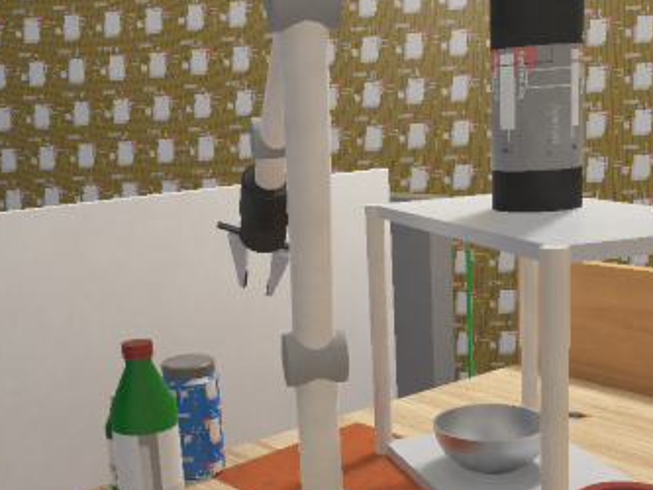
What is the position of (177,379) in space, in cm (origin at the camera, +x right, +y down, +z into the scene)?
(-16.8, 15.2, 102.6)

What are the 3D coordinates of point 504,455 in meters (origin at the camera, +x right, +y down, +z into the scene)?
(0.186, 0.220, 0.950)

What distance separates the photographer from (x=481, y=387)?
1.346 m

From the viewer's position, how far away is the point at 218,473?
3.488 feet

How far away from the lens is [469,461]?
96.6cm

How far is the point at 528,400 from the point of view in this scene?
1.146 m

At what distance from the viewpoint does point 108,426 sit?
3.264 ft

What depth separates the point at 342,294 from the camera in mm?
1620

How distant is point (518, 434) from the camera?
1046mm

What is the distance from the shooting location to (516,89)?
0.894m

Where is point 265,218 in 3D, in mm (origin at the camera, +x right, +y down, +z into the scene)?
(-79, -34, 1208)

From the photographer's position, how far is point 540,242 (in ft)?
2.353
